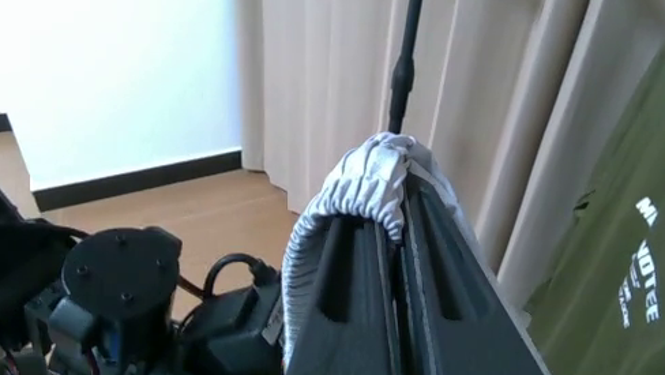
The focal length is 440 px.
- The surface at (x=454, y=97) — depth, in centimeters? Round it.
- around 69 centimeters
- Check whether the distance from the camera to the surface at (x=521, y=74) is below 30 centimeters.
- no
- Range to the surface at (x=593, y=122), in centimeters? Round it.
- around 55 centimeters
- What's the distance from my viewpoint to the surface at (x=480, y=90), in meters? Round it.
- around 0.65 meters
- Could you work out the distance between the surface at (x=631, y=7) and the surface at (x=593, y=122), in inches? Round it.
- around 6 inches
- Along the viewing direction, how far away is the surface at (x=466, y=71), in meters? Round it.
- around 0.66 meters
